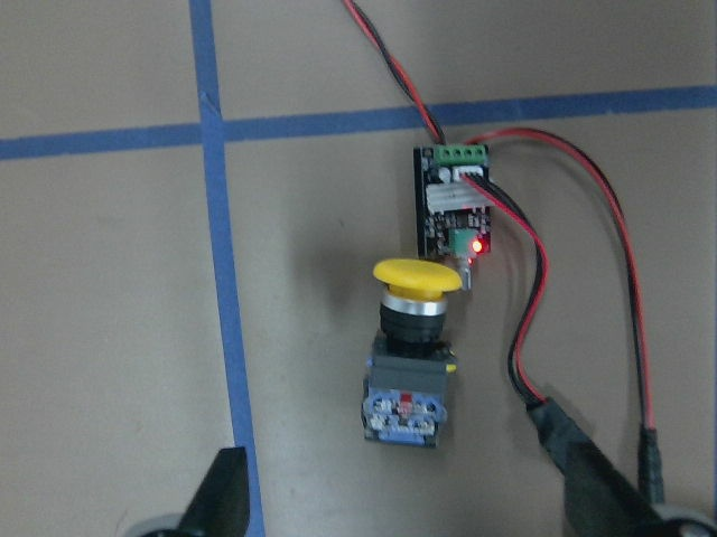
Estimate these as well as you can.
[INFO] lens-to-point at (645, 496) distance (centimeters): 25.4
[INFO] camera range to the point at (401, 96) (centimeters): 23.9
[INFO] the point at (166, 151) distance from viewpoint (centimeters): 24.3
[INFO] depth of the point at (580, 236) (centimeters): 24.6
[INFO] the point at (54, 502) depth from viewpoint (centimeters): 26.5
